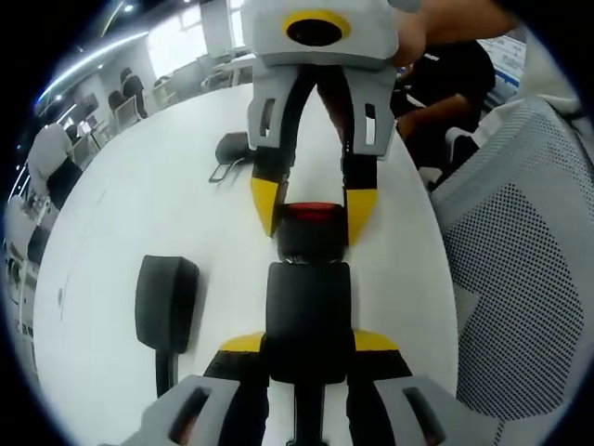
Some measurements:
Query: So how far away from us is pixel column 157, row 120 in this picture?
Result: The camera is 0.372 m from pixel column 157, row 120.
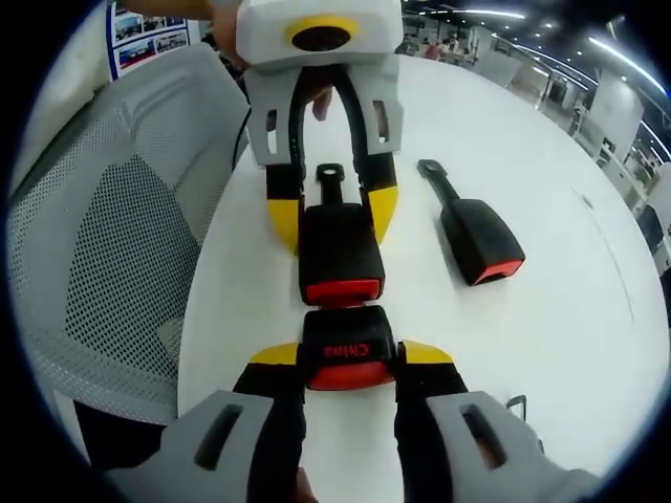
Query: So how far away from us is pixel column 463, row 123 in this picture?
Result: The camera is 0.313 m from pixel column 463, row 123.
